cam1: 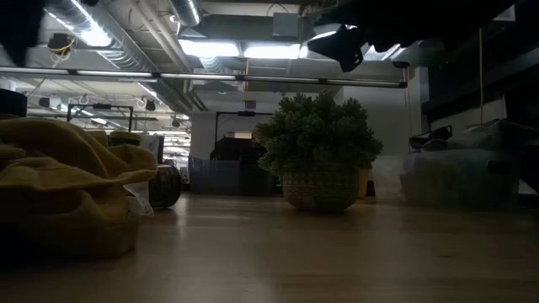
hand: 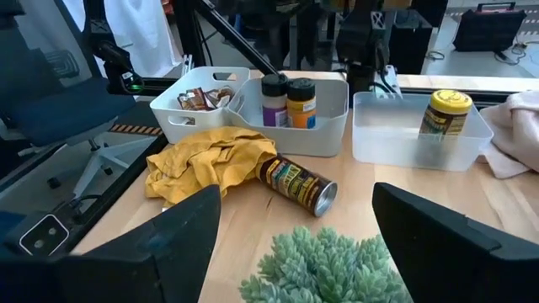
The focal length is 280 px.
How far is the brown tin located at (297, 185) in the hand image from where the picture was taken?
Roughly 36 centimeters.

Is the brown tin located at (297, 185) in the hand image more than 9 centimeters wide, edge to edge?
Nope.

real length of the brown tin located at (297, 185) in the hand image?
Roughly 11 centimeters.

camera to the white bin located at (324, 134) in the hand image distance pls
Roughly 43 centimeters.

